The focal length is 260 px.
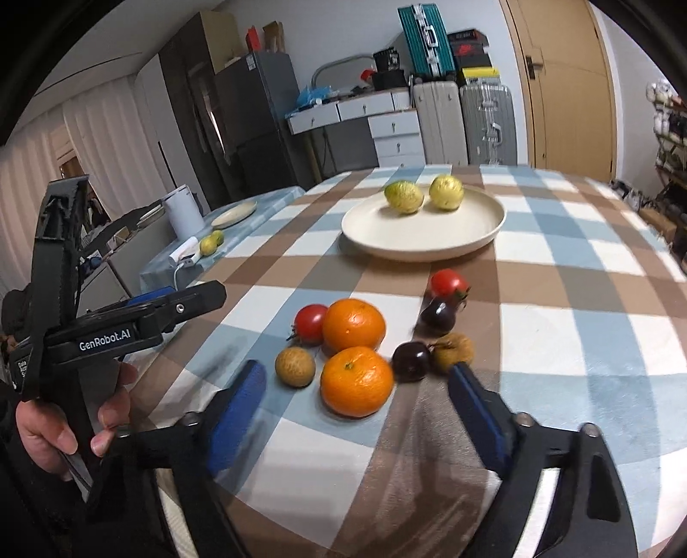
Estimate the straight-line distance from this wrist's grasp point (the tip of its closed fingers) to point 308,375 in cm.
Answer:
5.0

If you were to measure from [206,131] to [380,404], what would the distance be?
291.4 cm

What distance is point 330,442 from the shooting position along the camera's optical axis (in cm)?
13.9

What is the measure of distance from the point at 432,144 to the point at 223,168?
1992 millimetres

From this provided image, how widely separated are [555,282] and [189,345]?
14.55 inches

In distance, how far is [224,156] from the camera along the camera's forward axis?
2.102 metres

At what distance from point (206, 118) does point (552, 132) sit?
315.6cm

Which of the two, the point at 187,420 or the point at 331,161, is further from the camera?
the point at 331,161

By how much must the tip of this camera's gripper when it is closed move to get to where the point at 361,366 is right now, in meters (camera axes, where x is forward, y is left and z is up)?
(0.009, -0.002, -0.001)

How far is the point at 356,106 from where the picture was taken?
1.486 meters

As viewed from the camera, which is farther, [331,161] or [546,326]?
[331,161]

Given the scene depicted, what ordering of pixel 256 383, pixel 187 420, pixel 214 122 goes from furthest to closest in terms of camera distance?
pixel 214 122 > pixel 256 383 > pixel 187 420

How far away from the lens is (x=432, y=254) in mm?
225

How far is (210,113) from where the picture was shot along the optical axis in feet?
5.853

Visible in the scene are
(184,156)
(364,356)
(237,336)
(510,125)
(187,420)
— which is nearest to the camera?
(187,420)

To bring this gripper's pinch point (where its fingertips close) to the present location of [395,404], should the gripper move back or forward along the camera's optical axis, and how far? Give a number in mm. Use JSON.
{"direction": "forward", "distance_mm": 20}

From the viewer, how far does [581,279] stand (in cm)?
18.1

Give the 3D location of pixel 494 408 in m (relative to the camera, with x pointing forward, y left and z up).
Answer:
(0.075, -0.047, -0.038)

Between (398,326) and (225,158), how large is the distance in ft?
8.905

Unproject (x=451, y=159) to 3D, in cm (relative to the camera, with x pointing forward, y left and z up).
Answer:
(154.5, -65.2, 94.0)

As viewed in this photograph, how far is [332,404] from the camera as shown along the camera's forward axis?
137 millimetres

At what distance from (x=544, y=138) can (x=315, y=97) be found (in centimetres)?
192.9

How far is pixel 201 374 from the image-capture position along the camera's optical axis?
0.668 feet

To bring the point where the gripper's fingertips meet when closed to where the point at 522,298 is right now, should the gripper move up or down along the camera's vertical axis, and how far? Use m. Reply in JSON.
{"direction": "up", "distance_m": 0.035}

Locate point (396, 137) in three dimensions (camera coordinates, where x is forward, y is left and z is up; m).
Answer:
(1.572, -0.283, 1.107)

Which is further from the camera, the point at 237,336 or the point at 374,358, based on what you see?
the point at 237,336

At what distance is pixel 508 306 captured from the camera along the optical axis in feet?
0.606
